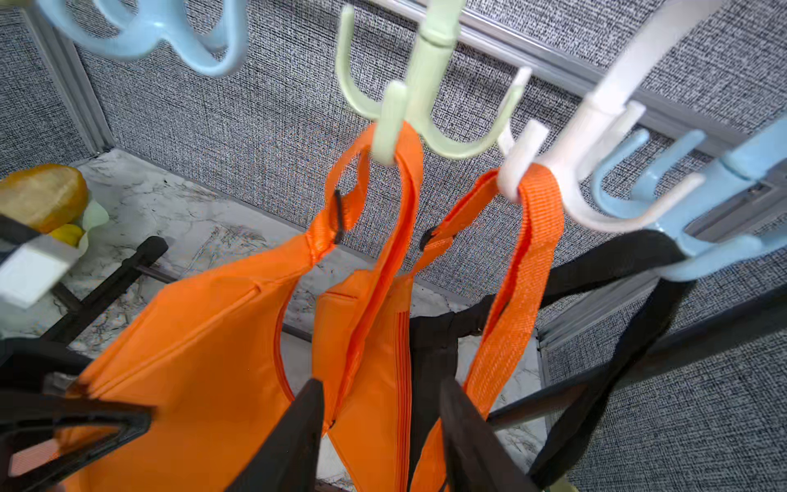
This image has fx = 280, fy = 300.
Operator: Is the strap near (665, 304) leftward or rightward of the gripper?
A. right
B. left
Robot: A. right
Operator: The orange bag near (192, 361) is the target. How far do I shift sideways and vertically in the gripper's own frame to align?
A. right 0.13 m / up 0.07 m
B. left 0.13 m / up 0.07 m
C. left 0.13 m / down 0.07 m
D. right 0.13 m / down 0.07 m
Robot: C. left 0.13 m / down 0.07 m
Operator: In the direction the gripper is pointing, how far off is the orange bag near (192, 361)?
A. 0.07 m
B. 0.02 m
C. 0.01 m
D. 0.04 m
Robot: A. 0.07 m
